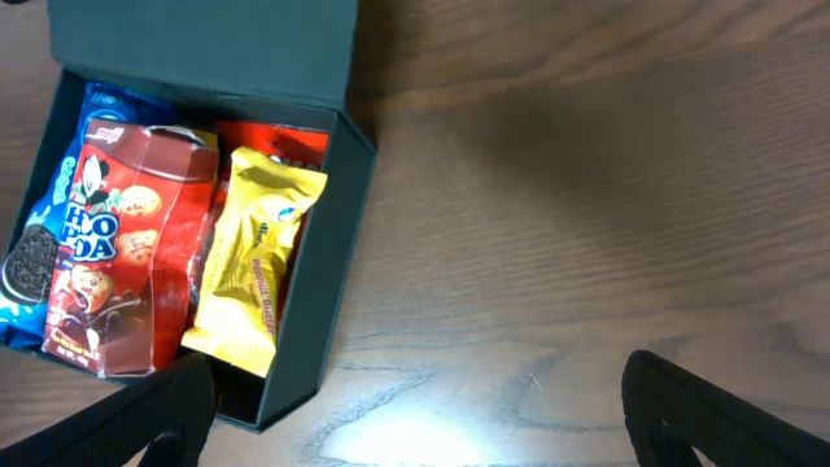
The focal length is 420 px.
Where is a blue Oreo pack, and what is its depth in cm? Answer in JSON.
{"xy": [117, 104], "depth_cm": 26.1}
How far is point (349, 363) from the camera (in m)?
0.297
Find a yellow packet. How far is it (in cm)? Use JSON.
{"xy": [275, 190], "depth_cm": 23.1}
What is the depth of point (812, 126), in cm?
26.5
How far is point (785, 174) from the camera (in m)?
0.264
